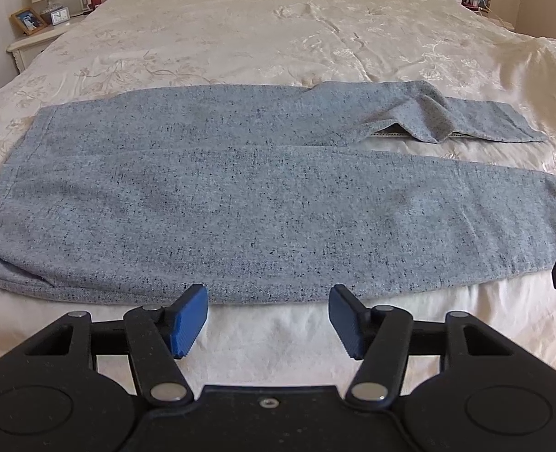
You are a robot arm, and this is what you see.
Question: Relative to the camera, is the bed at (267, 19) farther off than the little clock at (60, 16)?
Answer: No

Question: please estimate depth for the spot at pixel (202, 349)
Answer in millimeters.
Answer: The spot at pixel (202, 349) sits about 238 mm away.

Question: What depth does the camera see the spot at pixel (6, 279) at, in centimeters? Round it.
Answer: The depth is 25 cm.

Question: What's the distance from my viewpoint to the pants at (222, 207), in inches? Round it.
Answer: Around 12 in.

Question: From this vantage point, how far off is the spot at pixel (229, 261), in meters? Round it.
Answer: 0.28 m or so.

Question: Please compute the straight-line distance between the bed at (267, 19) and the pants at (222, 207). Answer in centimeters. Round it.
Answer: Around 77 cm.

